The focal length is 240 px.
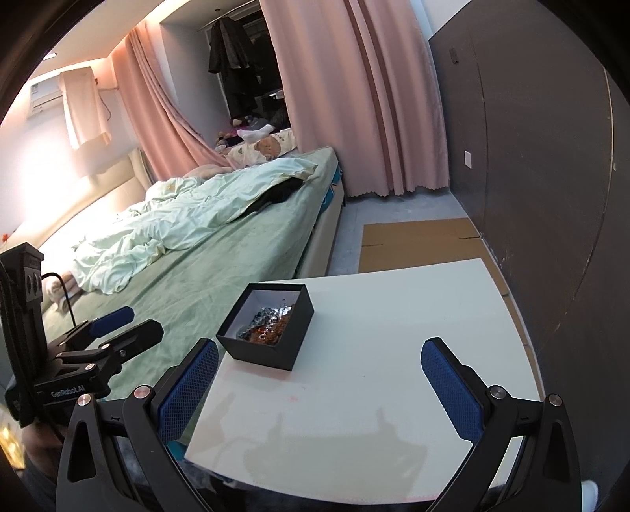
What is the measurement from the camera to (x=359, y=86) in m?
1.186

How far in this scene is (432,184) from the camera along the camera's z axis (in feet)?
5.002

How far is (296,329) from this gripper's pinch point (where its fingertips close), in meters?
0.206

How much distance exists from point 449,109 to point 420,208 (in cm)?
72.4

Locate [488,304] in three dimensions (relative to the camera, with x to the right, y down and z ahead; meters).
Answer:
(0.253, 0.049, 0.294)

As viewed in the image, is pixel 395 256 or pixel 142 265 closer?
pixel 142 265

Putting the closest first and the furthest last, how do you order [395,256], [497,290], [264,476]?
[264,476], [497,290], [395,256]

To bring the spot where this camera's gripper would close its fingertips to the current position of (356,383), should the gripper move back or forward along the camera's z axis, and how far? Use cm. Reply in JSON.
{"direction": "forward", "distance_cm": 14.3}

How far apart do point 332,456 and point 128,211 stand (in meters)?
1.642

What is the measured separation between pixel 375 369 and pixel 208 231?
734 millimetres

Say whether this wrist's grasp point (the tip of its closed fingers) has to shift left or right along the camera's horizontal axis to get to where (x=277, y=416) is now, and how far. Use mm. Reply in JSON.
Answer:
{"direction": "left", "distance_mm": 51}

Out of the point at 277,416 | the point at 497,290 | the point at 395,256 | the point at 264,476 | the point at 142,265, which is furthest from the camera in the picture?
the point at 395,256

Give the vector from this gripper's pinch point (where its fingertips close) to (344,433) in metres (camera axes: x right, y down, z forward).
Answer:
(0.027, 0.142, 0.095)

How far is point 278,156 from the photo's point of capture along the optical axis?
67.87 inches

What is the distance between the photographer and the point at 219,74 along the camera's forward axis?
189.1 cm

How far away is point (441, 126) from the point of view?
125.9 cm

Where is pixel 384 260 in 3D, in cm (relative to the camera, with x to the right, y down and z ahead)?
(32.1, -5.3, 115.5)

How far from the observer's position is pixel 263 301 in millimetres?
410

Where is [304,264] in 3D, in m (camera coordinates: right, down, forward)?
(-0.047, -0.022, 0.818)

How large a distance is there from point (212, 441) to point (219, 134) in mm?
2577

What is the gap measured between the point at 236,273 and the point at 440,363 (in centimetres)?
51.2

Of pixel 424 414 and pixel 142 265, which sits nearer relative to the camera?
pixel 424 414

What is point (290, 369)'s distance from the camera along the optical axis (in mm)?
308

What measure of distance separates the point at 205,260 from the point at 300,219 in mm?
333

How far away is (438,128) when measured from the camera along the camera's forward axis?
1.268 metres

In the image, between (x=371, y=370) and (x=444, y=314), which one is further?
(x=444, y=314)

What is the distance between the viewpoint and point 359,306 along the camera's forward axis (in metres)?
0.374
